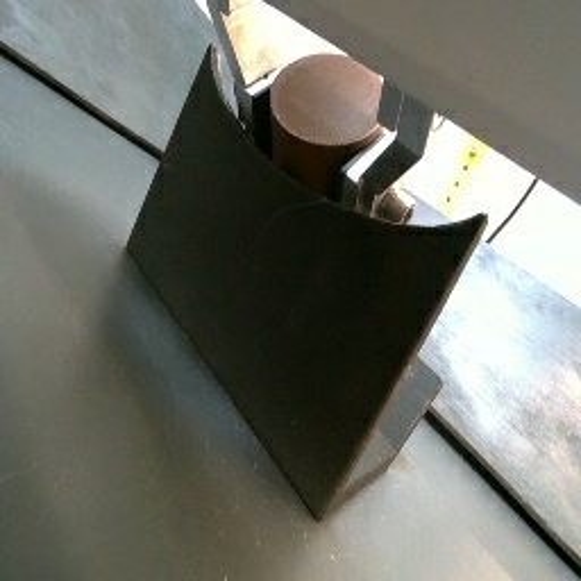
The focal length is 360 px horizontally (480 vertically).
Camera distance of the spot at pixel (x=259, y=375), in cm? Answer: 11.5
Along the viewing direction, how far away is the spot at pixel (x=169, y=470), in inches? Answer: 3.1
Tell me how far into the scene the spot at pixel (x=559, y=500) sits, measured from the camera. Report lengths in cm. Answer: 25.4
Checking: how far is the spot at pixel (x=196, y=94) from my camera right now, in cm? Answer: 14.7
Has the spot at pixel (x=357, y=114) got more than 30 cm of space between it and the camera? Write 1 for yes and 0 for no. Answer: 0
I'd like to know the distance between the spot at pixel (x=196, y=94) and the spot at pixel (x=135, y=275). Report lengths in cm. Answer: 6.2
